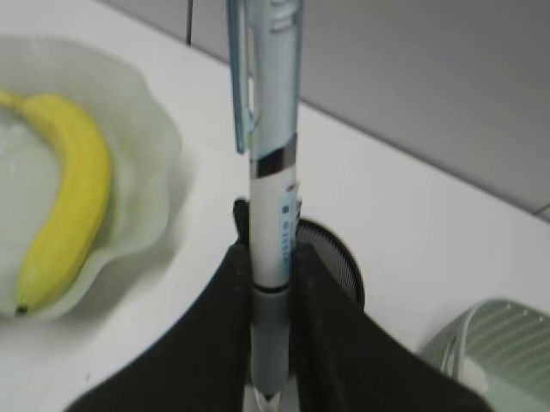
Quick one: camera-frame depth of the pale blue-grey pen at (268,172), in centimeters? About 9.2 cm from the camera.
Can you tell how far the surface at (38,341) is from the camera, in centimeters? Estimated at 27.3 cm.
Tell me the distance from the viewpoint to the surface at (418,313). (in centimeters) It's 33.9 cm away.
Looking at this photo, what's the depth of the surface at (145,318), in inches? I'd estimate 11.6 in.
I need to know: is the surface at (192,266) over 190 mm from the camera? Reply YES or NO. YES
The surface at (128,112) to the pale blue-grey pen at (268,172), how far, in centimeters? Looks like 26.9 cm.
